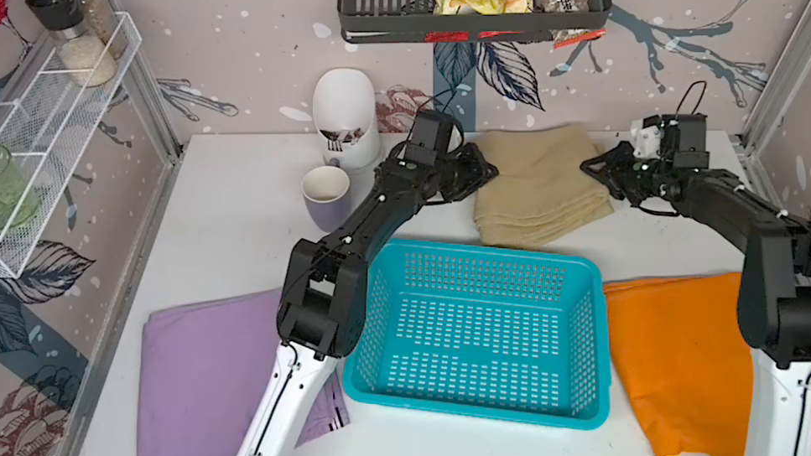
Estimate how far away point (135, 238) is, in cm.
115.2
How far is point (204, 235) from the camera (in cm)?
112.0
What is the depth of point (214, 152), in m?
1.25
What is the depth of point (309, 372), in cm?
70.6
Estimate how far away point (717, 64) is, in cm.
117.5
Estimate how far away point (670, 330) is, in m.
0.94
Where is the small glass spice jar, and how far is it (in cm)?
(101, 17), 87.0 cm
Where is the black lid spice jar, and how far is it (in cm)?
(60, 8), 79.8 cm
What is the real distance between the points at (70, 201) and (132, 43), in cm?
26.9
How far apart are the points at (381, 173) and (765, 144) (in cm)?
84.5
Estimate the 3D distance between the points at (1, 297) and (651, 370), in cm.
91.9
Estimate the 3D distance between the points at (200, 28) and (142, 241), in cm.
41.4
